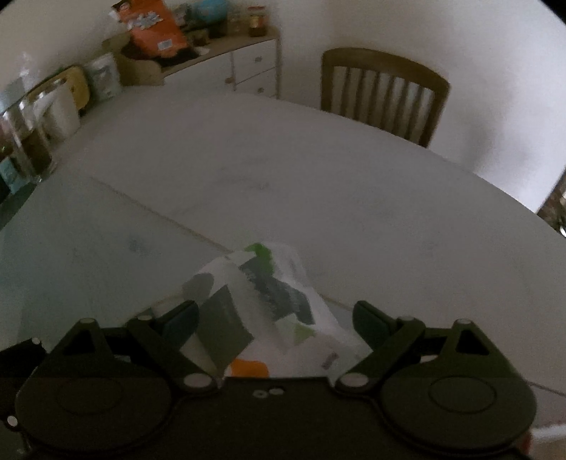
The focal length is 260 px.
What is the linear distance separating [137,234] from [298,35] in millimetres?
866

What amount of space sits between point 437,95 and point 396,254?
2.275ft

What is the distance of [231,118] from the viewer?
367mm

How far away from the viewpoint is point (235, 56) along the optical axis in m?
0.67

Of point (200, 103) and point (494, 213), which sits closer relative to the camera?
point (494, 213)

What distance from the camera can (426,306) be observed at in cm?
19.9

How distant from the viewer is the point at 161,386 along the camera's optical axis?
50 millimetres

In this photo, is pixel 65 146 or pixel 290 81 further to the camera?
pixel 290 81

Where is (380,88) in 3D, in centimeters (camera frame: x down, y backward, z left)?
(-44.9, -71.7, -30.5)

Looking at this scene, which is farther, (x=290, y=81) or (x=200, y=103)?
(x=290, y=81)

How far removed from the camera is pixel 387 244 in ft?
0.78

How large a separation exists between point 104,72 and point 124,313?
0.62 metres

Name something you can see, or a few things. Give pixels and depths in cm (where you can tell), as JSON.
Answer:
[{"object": "wooden chair", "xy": [383, 94], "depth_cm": 73.1}, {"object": "toaster", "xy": [51, 109]}, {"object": "sideboard", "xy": [247, 58], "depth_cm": 70.9}, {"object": "white table", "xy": [318, 176], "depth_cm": 28.7}]

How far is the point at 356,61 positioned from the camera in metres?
0.68

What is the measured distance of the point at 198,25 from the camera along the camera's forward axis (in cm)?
67.6

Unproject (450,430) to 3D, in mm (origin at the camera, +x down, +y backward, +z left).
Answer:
(39, -34, -34)

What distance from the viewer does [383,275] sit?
219mm

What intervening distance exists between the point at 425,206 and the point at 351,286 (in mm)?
138
